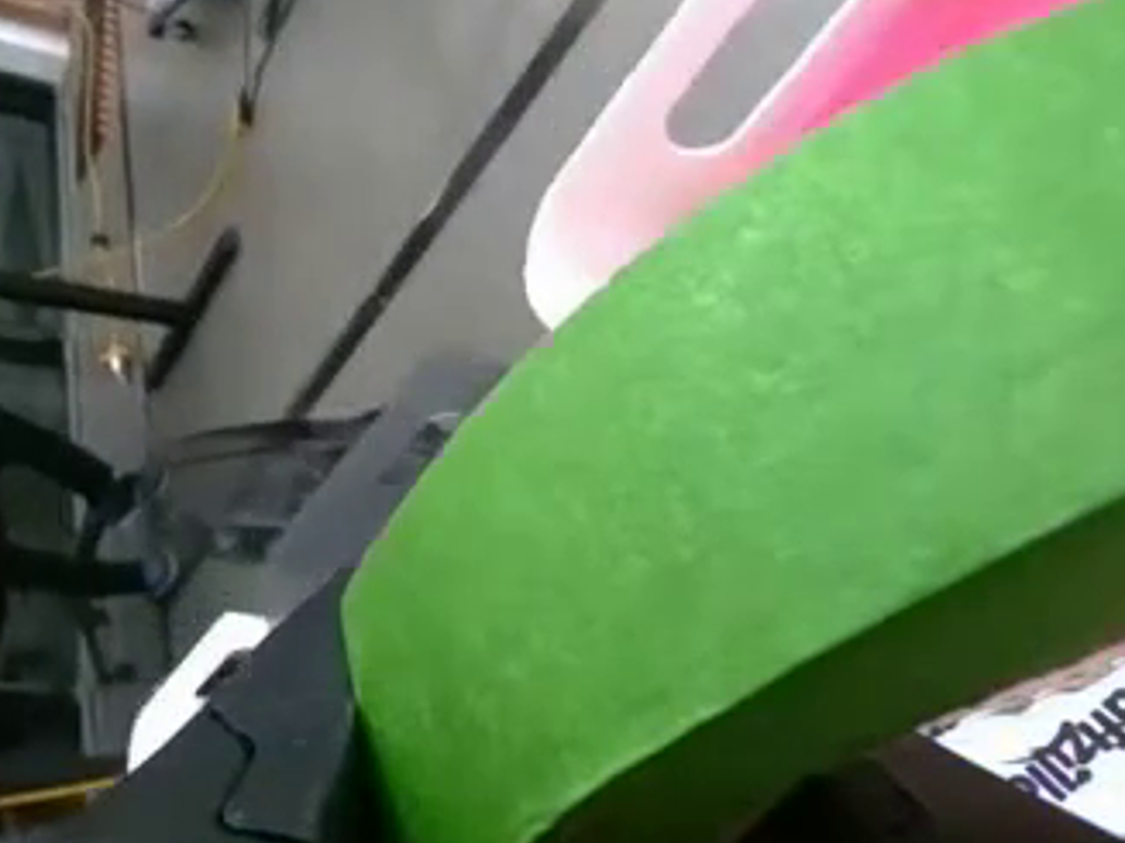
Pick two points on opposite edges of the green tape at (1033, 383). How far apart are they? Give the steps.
Real span ≈ 2.9 cm
Opposite edges: (776, 166), (1076, 656)
Span in the image = √((1076 - 776)² + (656 - 166)²) = 575 px
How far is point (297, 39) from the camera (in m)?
3.011
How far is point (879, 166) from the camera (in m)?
0.057
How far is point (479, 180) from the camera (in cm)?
212.4
